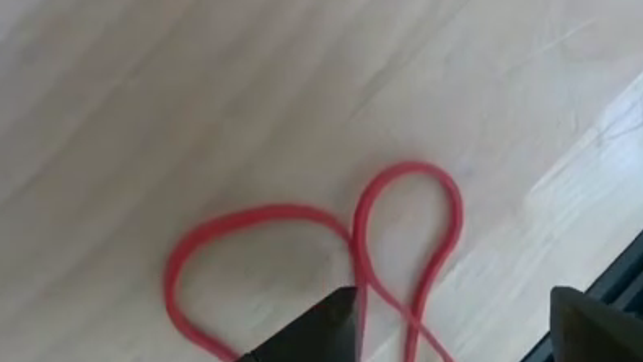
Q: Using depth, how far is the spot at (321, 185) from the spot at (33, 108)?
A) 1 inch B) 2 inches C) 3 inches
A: B)
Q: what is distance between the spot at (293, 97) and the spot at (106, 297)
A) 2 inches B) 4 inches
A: A)
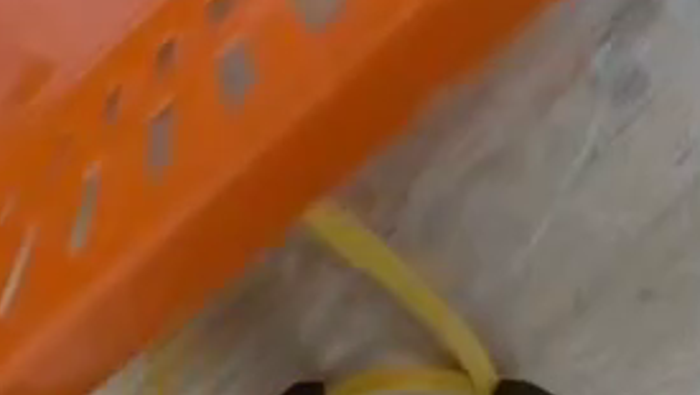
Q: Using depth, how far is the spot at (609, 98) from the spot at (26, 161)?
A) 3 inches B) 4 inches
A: A)
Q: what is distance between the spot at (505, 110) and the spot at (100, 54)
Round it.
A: 2 inches
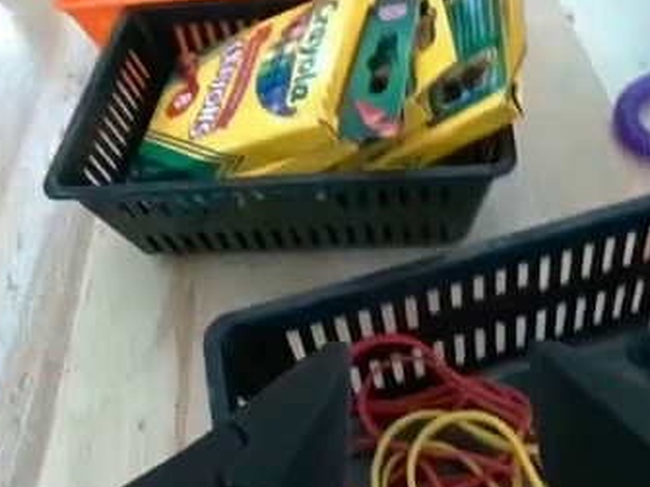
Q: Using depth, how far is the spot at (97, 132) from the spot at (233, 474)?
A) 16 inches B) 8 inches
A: B)
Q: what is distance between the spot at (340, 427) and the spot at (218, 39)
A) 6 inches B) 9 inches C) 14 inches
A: B)
